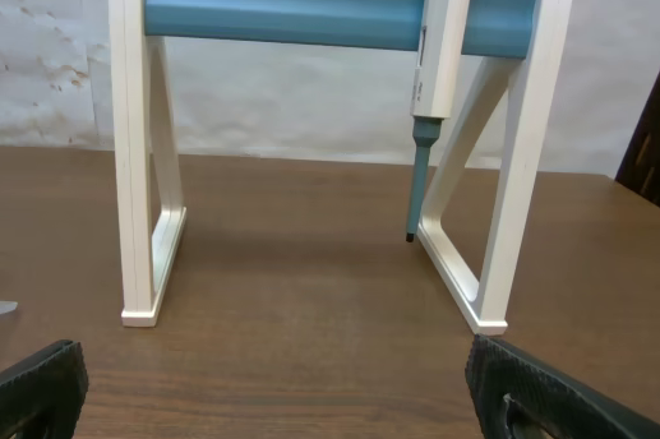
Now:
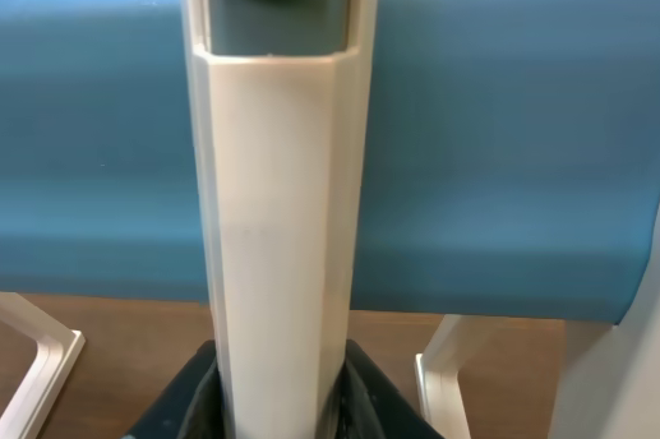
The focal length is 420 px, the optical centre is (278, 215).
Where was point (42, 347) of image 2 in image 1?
[164, 207]
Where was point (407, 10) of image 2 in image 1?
out of view
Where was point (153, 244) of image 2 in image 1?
[389, 20]
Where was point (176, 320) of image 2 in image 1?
[248, 207]
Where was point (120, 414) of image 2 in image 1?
[228, 246]
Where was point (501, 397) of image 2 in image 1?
[469, 238]
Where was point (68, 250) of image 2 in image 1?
[353, 21]
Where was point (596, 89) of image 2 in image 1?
out of view
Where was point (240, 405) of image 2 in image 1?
[444, 45]
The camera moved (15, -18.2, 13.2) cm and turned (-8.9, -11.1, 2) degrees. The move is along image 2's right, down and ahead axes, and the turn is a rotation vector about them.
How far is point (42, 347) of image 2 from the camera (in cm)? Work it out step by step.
Same point in image 1: (164, 207)
Lens distortion: small
Without the rotation = (164, 207) rotated by (8.9, 11.1, -2) degrees = (246, 145)
Shift in x = 246 - 42 = 204 px
Pixels from centre = 246 - 278 = -32 px
Depth = (focal length × move right - pixels from centre × move ahead) / shift = (420 × 15 - (-32) × 13.2) / 204 = (6300 - (-422.4)) / 204 = 6722.4 / 204 = 33.0 cm
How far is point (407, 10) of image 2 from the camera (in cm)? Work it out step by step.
Same point in image 1: out of view, so can't triangulate
Depth by eye ≈ 7.6 cm
